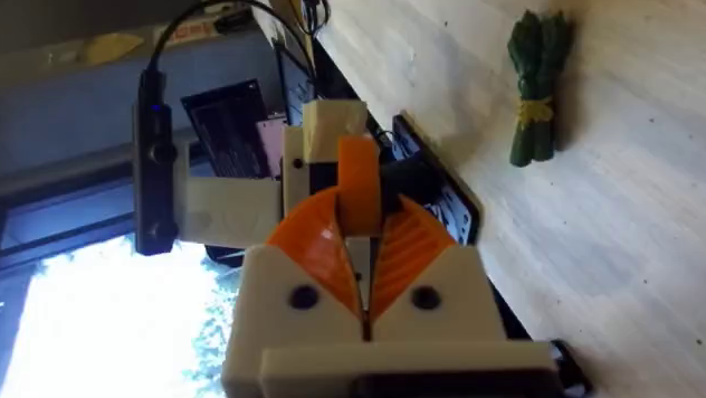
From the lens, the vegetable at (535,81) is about 0.28 m away.
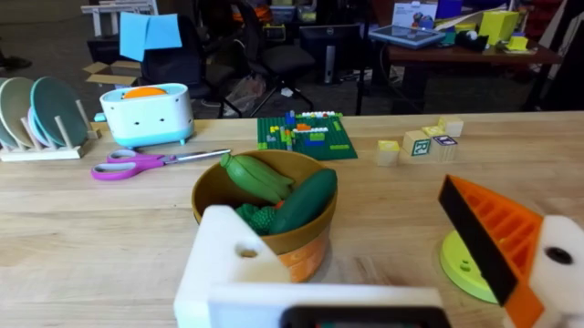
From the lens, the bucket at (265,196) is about 0.37 m away.
